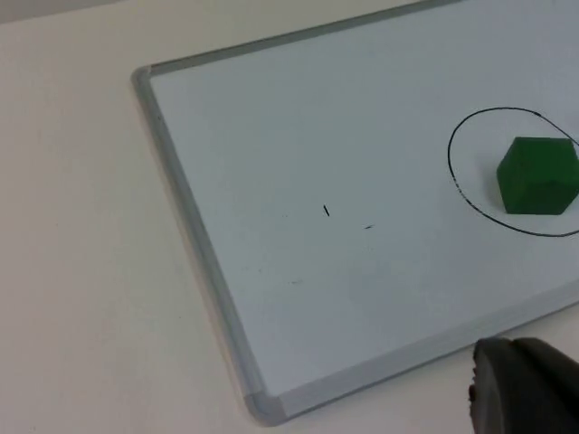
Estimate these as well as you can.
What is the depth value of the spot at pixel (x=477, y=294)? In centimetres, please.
45.0 cm

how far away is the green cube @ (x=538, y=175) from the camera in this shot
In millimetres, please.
457 mm

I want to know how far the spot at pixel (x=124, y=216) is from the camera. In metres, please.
0.481 m

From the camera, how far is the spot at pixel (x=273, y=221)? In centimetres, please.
48.1 cm

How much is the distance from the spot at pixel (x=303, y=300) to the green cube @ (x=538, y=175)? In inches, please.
8.6 in

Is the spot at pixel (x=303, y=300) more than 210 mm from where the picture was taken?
yes

